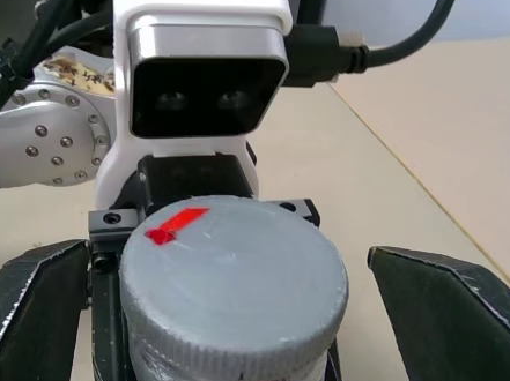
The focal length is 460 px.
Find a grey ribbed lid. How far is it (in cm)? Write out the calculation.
Location: (241, 299)
Endpoints: (122, 289), (347, 289)
Size in the image = 347 - 122 = 225 px
Actual size ≈ 4.4 cm
Depth = focal length * actual size / size in the image = 460 * 4.4 / 225 = 9.0 cm
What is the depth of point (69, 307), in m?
0.09
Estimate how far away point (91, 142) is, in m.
0.22
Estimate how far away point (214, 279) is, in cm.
8.7
